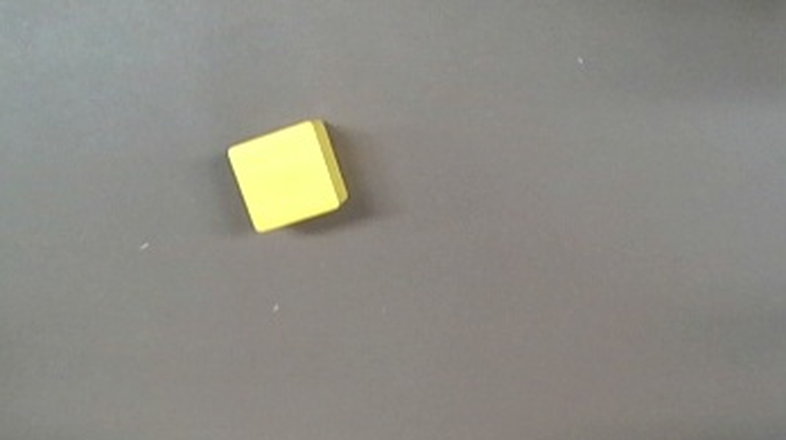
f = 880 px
required jaw opening for the yellow block: 56 mm
